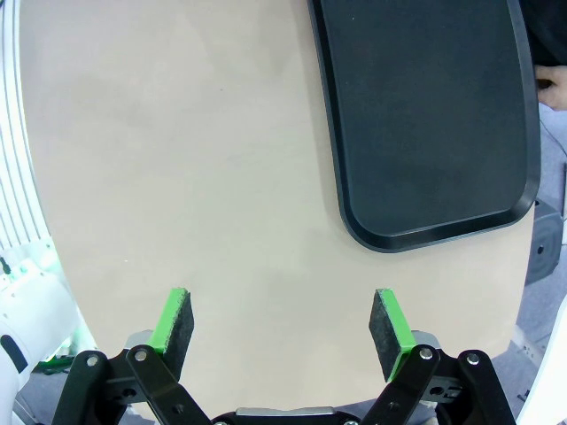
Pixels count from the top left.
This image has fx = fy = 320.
Pixel (77,224) appears at a camera distance of 304 millimetres.
The direct distance between pixel (531,212) and pixel (77,224) works out to 555 millimetres.
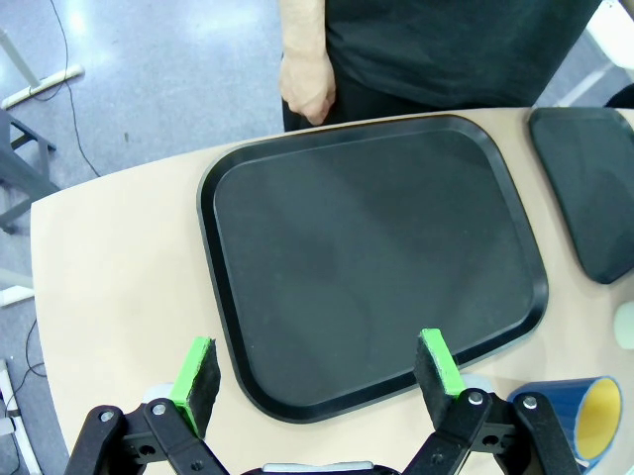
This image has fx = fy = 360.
Pixel (393,253) appears at a camera distance of 345 millimetres.
The direct distance between pixel (393,253) and pixel (572,413) works out to 228 millimetres.
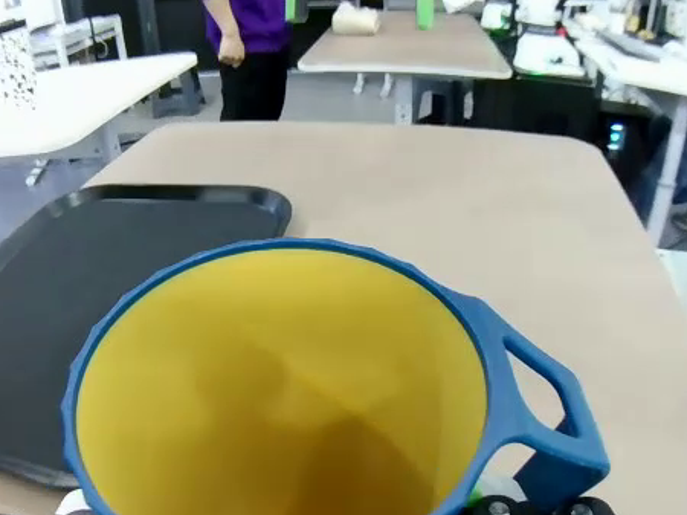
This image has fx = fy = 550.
Pixel (31,483) appears at a camera distance of 252 millimetres.
The direct distance between pixel (629,314) and pixel (269,407) works out to 322 millimetres.
